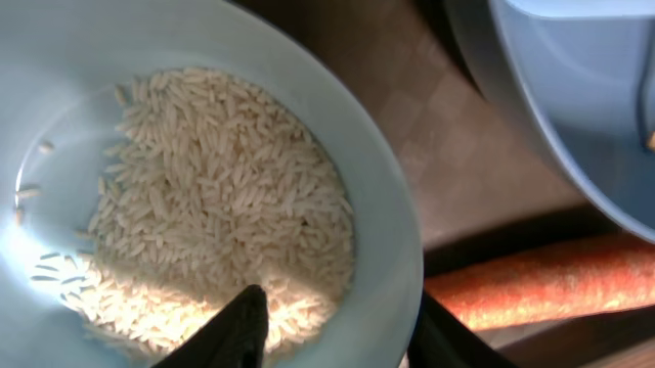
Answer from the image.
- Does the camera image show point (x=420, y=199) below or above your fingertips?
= above
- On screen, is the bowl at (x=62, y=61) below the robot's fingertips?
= no
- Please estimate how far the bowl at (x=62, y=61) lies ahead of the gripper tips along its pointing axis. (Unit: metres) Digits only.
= 0.02
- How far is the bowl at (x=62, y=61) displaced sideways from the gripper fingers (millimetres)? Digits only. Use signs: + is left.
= 67
